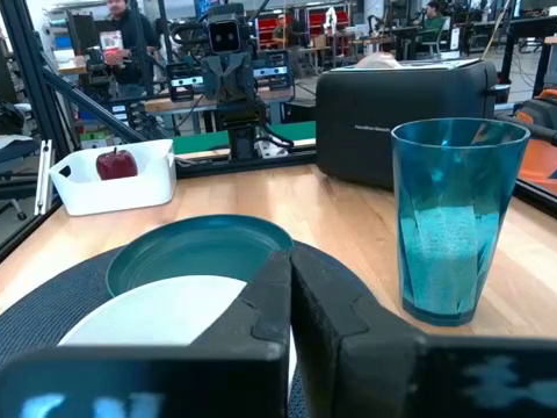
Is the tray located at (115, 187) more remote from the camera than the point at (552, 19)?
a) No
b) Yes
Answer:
a) No
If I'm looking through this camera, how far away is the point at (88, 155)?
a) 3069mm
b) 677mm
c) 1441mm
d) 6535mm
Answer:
b) 677mm
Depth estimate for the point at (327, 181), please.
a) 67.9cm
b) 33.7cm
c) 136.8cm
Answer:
a) 67.9cm
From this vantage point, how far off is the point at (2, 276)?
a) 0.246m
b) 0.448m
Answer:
b) 0.448m
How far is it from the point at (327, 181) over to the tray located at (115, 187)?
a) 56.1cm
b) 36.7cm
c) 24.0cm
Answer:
b) 36.7cm
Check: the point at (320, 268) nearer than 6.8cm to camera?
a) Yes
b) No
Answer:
b) No
